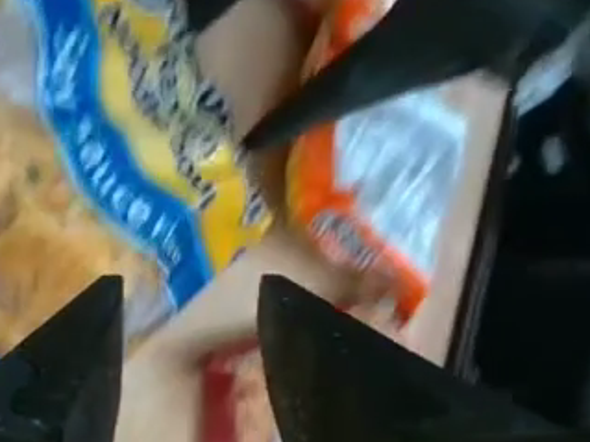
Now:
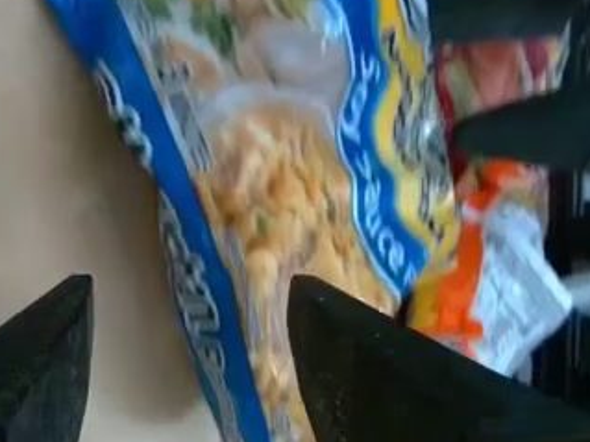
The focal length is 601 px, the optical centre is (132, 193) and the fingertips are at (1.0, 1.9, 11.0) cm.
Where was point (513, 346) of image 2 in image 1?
[406, 191]
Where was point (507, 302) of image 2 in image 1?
[386, 151]
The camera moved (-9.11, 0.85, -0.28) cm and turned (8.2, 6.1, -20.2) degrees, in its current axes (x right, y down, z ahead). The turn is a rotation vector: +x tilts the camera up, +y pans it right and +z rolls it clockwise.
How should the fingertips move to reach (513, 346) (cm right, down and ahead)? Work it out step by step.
In image 1: (406, 191)
Lens distortion: small
With the camera's turn undone = (406, 191) rotated by (-8.2, -6.1, 20.2) degrees = (307, 357)
Disparity in x = 307 − 513 = -206 px
Pixels from centre = 307 − 132 = 175 px
Depth = (focal length × move right − pixels from centre × move ahead) / disparity = (601 × (-9.11) − 175 × (-0.28)) / (-206) = (-5475.11 − (-49)) / (-206) = -5426.11 / (-206) = 26.3 cm
Right of the camera ≈ 16.8 cm
Down from the camera ≈ 6.8 cm
Offset = (right, down, depth) − fingertips = (16.8, 6.8, 26.3) − (1.0, 1.9, 11.0) = (15.8, 4.9, 15.3) cm
Would the fingertips close on that exact spot? no
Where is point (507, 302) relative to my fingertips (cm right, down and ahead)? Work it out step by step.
In image 1: (386, 151)
Lens distortion: small
With the camera's turn undone = (386, 151) rotated by (-8.2, -6.1, 20.2) degrees = (301, 312)
Disparity in x = 301 − 507 = -206 px
Pixels from centre = 301 − 132 = 169 px
Depth = (focal length × move right − pixels from centre × move ahead) / disparity = (601 × (-9.11) − 169 × (-0.28)) / (-206) = (-5475.11 − (-47.32)) / (-206) = -5427.79 / (-206) = 26.3 cm
Right of the camera ≈ 16.6 cm
Down from the camera ≈ 4.8 cm
Offset = (right, down, depth) − fingertips = (16.6, 4.8, 26.3) − (1.0, 1.9, 11.0) = (15.6, 2.9, 15.3) cm
Would the fingertips close on that exact spot? no
